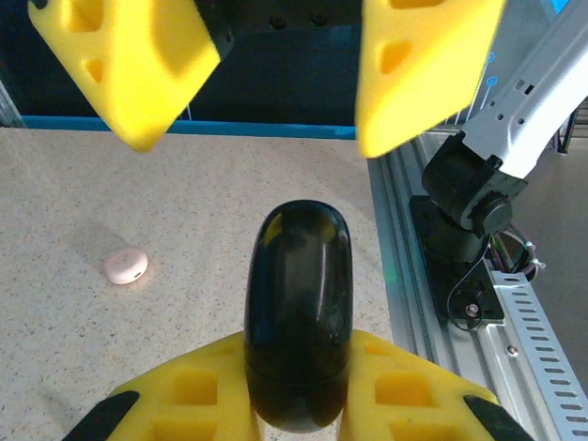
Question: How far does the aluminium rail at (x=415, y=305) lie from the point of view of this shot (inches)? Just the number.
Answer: 16.2

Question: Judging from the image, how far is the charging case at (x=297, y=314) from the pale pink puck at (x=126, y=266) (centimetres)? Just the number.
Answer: 40.6

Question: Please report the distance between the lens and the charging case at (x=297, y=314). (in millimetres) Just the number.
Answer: 59

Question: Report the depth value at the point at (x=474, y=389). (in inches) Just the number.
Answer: 2.4

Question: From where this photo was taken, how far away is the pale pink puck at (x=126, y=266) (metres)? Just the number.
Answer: 0.415

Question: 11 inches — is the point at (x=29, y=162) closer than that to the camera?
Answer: nope

